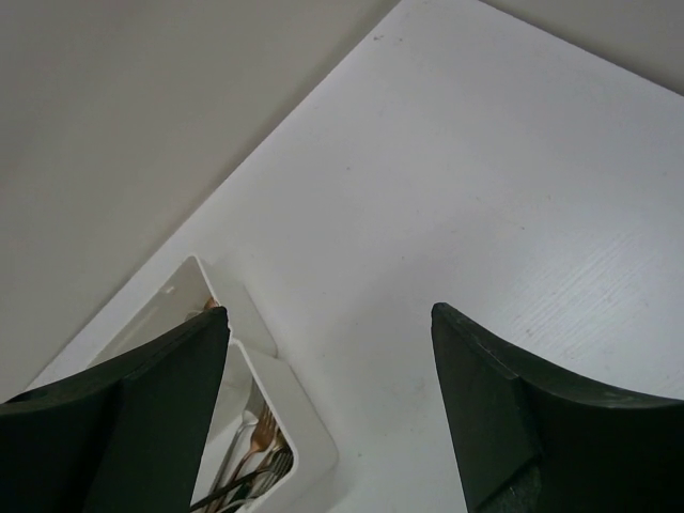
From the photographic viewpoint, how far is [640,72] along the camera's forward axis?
403 mm

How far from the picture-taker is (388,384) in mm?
416

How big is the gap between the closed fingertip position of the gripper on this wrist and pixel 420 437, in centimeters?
28.4

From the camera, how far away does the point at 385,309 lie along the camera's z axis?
44.5 centimetres

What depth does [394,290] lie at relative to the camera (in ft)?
1.468

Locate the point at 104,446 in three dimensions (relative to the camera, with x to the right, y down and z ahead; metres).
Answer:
(-0.042, 0.032, 0.073)

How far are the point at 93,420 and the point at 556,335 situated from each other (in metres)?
0.363

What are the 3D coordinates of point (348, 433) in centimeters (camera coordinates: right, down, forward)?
(0.5, 17.3, 41.9)

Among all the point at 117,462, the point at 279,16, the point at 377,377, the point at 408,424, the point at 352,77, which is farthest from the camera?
the point at 352,77

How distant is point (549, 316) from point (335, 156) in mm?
330

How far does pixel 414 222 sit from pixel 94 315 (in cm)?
58.8

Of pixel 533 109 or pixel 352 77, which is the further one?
pixel 352 77

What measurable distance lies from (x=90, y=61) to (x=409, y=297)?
0.447m

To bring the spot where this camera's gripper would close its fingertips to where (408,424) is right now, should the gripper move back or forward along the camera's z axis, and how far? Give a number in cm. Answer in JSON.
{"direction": "forward", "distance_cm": 24.3}

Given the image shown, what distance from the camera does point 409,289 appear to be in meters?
0.439

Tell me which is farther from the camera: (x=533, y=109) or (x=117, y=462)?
(x=533, y=109)

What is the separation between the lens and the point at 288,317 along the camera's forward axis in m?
0.507

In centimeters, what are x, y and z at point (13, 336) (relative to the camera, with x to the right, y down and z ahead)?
(-53.1, 12.3, 67.0)

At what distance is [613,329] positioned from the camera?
1.101 ft

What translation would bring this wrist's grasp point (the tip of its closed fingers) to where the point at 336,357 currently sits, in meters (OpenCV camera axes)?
(-0.003, 0.086, 0.307)

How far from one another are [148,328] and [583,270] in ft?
1.617

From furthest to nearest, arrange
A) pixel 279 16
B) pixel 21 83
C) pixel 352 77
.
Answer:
pixel 352 77 > pixel 279 16 > pixel 21 83

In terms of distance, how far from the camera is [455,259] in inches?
16.71

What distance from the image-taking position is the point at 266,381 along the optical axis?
1.293 feet

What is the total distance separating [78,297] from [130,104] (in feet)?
1.127

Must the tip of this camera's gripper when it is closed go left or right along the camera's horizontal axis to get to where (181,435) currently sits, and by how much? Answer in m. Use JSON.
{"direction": "left", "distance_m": 0.036}

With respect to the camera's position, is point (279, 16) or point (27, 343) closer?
point (279, 16)
